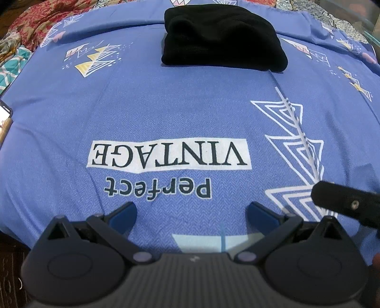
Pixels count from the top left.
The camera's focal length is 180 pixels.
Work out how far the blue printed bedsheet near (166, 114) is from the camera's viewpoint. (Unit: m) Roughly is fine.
Roughly 0.19 meters from the viewpoint.
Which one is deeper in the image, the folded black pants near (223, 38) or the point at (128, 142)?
The folded black pants near (223, 38) sits farther back.
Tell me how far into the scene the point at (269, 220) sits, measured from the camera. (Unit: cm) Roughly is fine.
Its depth is about 10 centimeters.
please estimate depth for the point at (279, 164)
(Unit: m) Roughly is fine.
0.16 meters.
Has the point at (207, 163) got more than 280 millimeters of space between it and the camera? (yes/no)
No
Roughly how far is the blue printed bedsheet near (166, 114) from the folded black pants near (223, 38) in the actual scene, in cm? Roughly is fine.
I get 15 centimeters.
